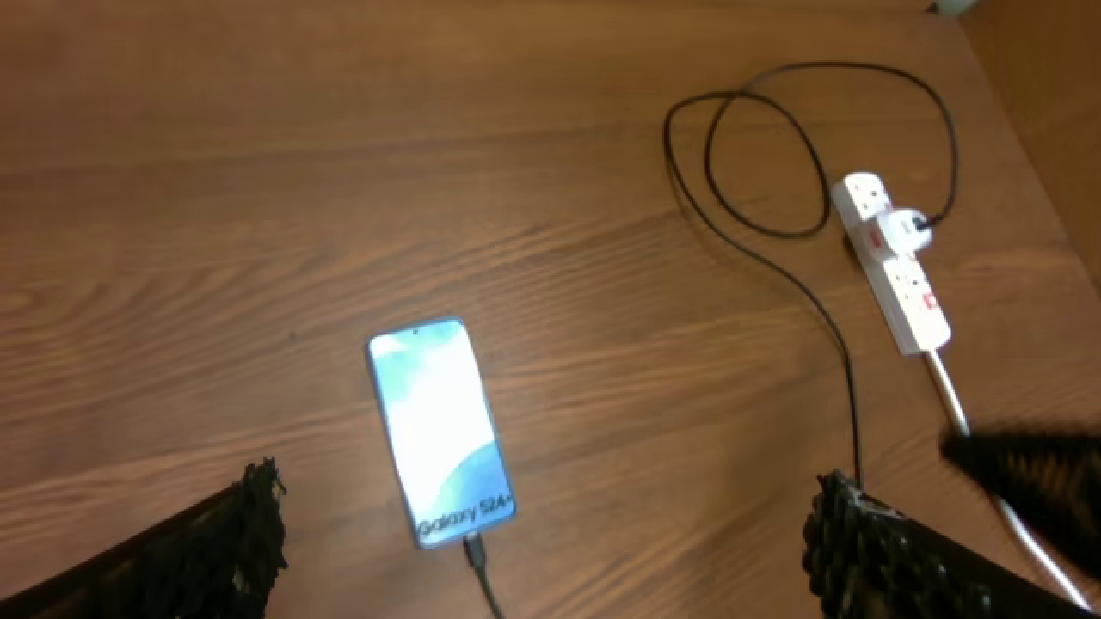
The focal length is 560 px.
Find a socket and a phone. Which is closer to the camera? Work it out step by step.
Socket: pixel (907, 303), depth ≈ 58.9 cm
Phone: pixel (444, 449), depth ≈ 40.9 cm
Comparison: 40.9 < 58.9
Answer: phone
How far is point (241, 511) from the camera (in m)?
0.084
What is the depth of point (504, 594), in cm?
40.1
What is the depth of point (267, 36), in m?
0.470
